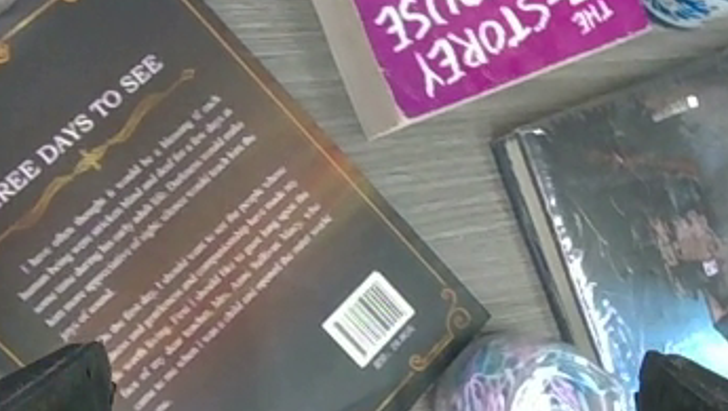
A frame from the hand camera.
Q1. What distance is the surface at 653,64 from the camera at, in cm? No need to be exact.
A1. Roughly 41 cm from the viewpoint.

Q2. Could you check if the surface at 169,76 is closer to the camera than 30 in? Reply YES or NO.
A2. YES

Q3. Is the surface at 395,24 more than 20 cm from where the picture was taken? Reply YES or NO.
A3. YES

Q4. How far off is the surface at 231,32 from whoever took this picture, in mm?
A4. It's roughly 348 mm from the lens.

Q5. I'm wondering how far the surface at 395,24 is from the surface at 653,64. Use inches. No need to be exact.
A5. Close to 5 in.

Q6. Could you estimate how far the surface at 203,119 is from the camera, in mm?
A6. Looks like 342 mm.

